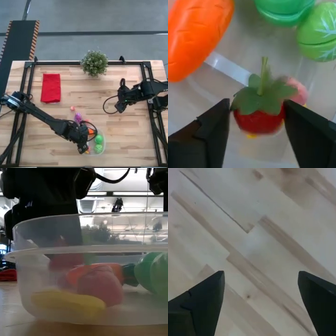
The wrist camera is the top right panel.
Prompt: Where do I need to move, side to side and up and down, to be pointing at the orange carrot @ (194, 29)?
1: 1.5 inches to the left, then 1.9 inches down
2: 1.5 inches to the right, then 1.9 inches up
3: 1.5 inches to the left, then 1.9 inches up
4: 1.5 inches to the right, then 1.9 inches down
Response: 3

Prompt: Distance the end effector must still advance to draw even with the orange carrot @ (194, 29)?
Response: 0.2 inches.

Prompt: What is the depth value of the red strawberry @ (258, 121)?
1: 8.0 inches
2: 3.7 inches
Response: 2

